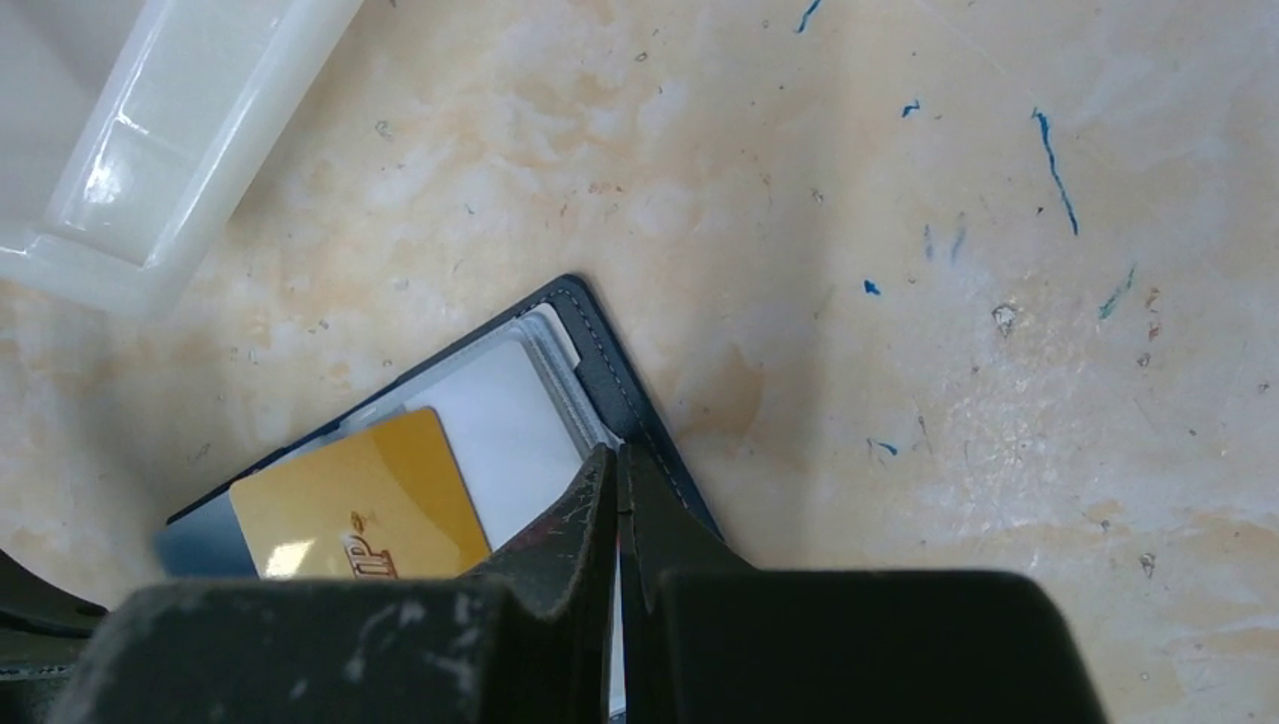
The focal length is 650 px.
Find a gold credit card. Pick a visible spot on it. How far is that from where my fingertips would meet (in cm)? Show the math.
Where the fingertips would meet: pixel (622, 456), depth ≈ 14.9 cm
Gold credit card: pixel (358, 512), depth ≈ 16.3 cm
Ahead = object depth - fingertip depth = 16.3 - 14.9 = 1.4 cm
Right of the fingertips ≈ -6.7 cm
Down from the fingertips ≈ 1.6 cm
Total distance = sqrt(ahead^2 + right^2 + down^2) = sqrt(1.4^2 + (-6.7)^2 + 1.6^2) = 7.0 cm
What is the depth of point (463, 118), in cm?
15.6
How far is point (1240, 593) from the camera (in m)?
0.12
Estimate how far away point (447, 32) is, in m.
0.15
